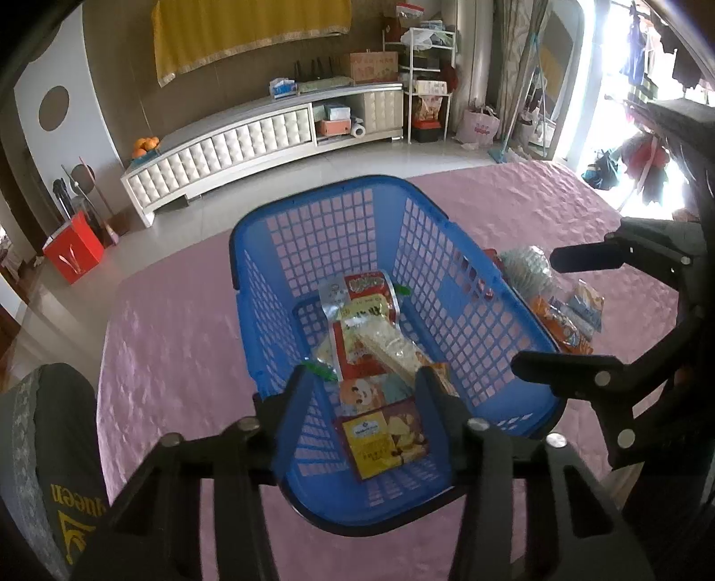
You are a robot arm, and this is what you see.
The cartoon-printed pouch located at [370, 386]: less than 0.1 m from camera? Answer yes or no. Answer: No
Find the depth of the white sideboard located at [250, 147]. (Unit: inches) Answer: 47.1 in
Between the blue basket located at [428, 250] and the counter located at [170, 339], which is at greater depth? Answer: The counter
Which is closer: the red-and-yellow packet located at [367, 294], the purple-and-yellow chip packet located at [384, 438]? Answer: The purple-and-yellow chip packet
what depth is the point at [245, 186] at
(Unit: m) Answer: 1.305 m
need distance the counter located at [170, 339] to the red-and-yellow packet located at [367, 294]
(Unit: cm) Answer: 26.1 cm
